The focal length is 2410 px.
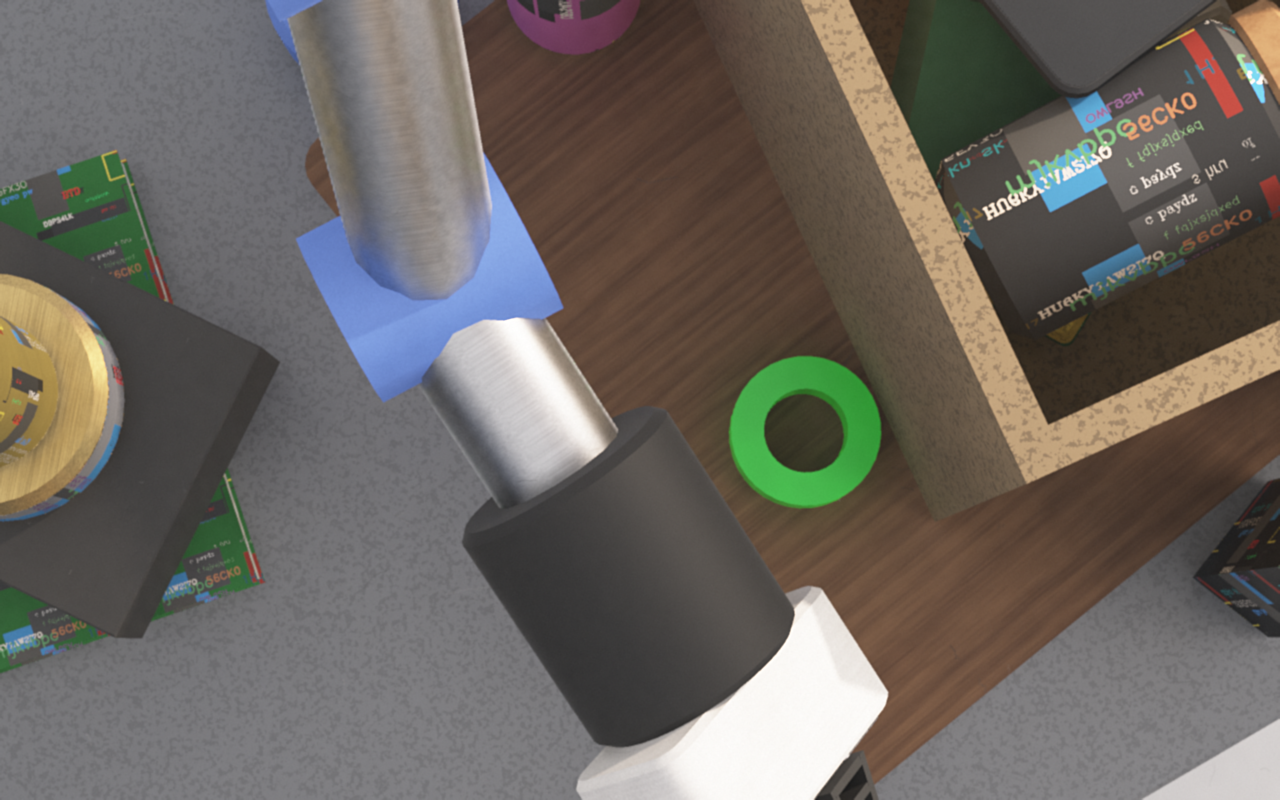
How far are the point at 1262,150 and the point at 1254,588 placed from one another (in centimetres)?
18.2

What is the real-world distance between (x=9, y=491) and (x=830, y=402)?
308 mm

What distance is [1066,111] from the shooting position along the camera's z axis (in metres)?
0.776

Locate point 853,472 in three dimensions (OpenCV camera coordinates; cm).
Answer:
(8.1, 2.7, 91.1)

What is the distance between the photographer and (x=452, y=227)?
2.167 feet

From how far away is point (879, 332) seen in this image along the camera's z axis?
85.6 cm

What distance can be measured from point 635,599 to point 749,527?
0.240 metres

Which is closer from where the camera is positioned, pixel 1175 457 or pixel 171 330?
pixel 171 330

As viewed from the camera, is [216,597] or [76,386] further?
[216,597]

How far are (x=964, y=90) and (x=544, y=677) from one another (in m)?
0.277

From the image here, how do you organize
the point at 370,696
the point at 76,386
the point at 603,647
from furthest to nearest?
1. the point at 370,696
2. the point at 76,386
3. the point at 603,647

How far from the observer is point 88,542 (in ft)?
2.827

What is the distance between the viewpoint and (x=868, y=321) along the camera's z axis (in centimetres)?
87.0

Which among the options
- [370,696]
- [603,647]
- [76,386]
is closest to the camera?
[603,647]

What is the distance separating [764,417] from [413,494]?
5.46 inches

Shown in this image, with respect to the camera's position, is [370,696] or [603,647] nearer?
[603,647]

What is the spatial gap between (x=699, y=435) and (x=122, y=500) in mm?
220

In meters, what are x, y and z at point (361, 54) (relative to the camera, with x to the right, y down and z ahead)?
(-0.068, -0.084, 0.587)

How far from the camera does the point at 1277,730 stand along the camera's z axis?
5.440 ft

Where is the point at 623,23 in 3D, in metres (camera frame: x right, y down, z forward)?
(-0.006, -0.145, 0.928)

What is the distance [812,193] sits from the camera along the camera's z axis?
867mm

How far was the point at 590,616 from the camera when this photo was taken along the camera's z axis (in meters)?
0.695

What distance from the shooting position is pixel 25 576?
86.1cm
